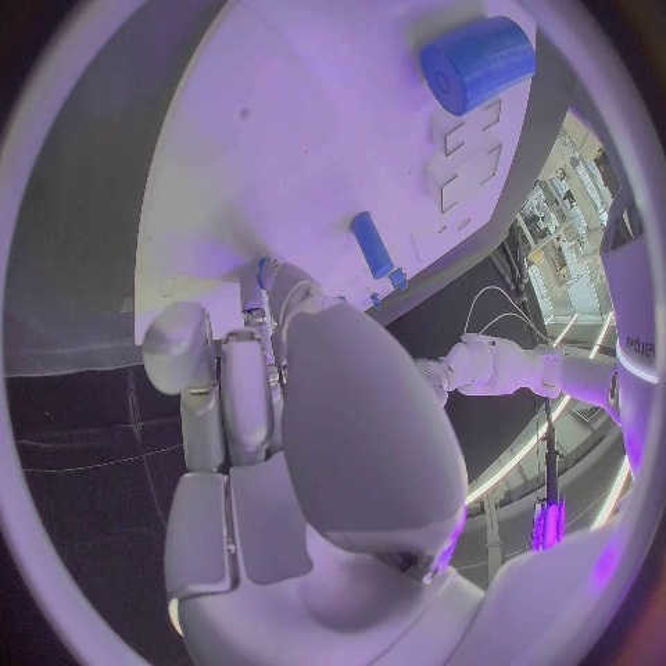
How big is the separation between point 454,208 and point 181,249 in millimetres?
263

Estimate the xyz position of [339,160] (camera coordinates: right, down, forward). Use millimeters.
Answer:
(8, -82, 94)

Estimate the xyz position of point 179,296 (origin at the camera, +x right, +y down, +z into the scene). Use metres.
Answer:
(-0.117, -0.024, 0.123)

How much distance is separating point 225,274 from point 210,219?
47mm

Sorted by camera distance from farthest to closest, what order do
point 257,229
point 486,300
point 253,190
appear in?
point 486,300
point 257,229
point 253,190

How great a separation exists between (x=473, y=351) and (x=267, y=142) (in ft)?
1.422

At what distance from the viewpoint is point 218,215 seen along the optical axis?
8.9cm

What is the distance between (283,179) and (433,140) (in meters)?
0.108

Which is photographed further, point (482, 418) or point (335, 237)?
point (482, 418)

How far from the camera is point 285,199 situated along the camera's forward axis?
10.3 centimetres

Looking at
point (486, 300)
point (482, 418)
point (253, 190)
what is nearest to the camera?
point (253, 190)

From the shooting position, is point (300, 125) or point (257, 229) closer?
point (300, 125)

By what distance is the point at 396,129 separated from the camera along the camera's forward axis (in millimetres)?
84

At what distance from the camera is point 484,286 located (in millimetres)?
592

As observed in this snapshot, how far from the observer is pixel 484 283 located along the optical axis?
23.25 inches

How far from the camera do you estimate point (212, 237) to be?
0.326 feet

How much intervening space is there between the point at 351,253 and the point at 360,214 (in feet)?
0.204

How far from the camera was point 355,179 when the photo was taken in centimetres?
11.0

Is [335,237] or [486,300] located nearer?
[335,237]

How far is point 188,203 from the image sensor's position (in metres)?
0.073

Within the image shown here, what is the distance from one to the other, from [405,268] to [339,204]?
0.195m

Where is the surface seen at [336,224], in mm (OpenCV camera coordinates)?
(8, -70, 142)

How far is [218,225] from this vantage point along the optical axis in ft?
0.310
